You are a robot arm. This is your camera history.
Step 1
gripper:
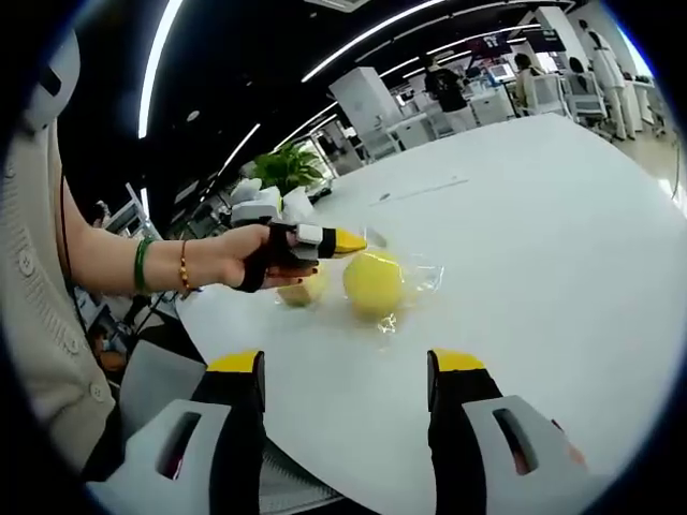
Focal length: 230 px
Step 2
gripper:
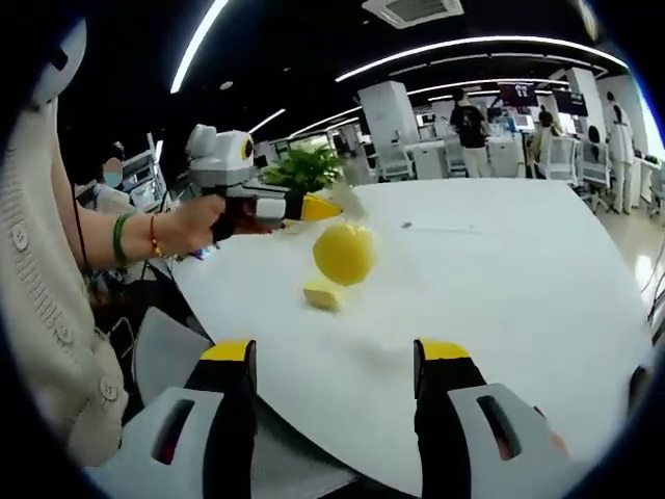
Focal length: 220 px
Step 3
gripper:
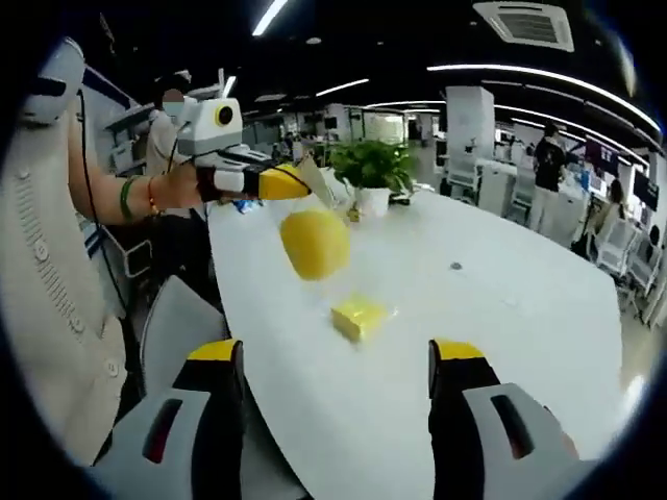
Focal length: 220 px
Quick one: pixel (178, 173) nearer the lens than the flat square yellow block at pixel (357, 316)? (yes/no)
Yes
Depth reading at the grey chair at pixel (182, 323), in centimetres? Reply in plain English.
The z-distance from the camera to the grey chair at pixel (182, 323) is 31.9 cm.
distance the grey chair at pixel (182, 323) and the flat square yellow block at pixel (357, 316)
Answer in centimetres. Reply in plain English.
Going straight from the grey chair at pixel (182, 323) to the flat square yellow block at pixel (357, 316) covers 33.7 cm.
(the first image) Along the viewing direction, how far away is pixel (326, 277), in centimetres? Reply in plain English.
Looking through the camera, pixel (326, 277) is about 42.2 cm away.
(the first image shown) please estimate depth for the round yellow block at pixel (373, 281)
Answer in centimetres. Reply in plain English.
The camera is separated from the round yellow block at pixel (373, 281) by 26.2 cm.
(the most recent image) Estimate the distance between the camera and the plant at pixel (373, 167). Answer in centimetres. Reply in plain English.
The camera sees the plant at pixel (373, 167) at a depth of 77.5 cm.
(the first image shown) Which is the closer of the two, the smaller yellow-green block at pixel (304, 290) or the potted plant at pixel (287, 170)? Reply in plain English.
Measured from the camera, the closer of the smaller yellow-green block at pixel (304, 290) and the potted plant at pixel (287, 170) is the smaller yellow-green block.
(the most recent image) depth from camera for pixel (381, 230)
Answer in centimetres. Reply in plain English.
Measured from the camera, pixel (381, 230) is 80.3 cm away.
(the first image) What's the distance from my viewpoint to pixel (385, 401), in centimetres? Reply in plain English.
Pixel (385, 401) sits 17.8 cm from the camera.
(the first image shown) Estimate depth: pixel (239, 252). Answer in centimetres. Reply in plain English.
Pixel (239, 252) sits 24.4 cm from the camera.
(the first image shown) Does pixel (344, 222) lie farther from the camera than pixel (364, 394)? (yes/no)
Yes
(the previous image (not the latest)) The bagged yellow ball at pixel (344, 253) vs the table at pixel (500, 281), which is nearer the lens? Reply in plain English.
Of the bagged yellow ball at pixel (344, 253) and the table at pixel (500, 281), the camera is closer to the bagged yellow ball.
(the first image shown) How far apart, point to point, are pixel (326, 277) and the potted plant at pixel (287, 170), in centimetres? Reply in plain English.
distance from pixel (326, 277) to the potted plant at pixel (287, 170) is roughly 59.9 cm
